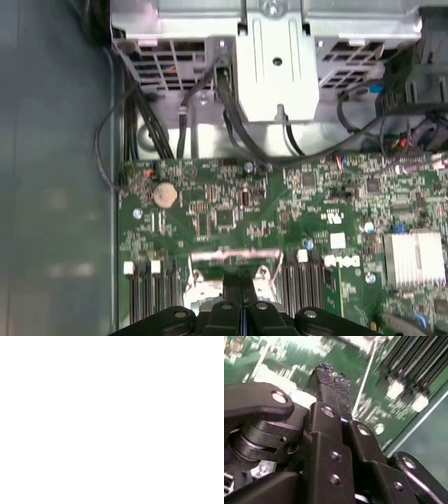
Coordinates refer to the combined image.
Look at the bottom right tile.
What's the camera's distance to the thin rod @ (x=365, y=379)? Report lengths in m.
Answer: approx. 0.235 metres
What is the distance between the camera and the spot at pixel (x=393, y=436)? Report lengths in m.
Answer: approx. 0.263 metres
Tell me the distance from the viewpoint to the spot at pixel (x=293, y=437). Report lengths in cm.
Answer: approx. 11.3 centimetres
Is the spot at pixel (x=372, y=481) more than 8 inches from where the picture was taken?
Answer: no
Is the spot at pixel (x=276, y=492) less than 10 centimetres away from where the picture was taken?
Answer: yes
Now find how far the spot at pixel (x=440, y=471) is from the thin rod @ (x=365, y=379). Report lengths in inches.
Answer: approx. 3.1 inches
